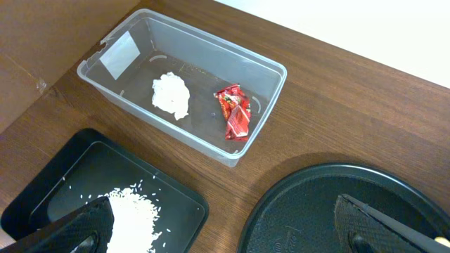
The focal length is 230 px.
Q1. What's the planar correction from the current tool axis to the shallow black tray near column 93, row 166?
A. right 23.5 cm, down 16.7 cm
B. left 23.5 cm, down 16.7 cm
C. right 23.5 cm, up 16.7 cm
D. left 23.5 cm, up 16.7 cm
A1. B

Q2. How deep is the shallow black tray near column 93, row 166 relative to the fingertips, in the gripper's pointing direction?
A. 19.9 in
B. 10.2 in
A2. B

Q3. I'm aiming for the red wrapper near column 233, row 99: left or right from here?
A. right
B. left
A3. A

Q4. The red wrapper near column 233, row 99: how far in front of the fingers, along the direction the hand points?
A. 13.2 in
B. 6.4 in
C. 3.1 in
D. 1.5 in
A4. A

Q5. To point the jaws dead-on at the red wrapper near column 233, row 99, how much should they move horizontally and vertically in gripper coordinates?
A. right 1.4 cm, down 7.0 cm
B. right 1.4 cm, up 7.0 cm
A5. A

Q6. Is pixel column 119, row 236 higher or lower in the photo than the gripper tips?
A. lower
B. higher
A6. A

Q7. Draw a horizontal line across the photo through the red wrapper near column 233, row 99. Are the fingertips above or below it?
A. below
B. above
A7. A

